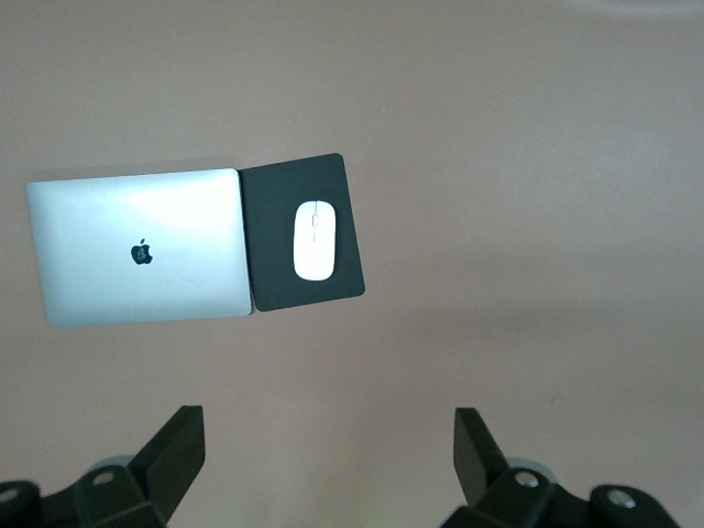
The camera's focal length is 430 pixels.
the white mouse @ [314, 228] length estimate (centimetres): 11.1
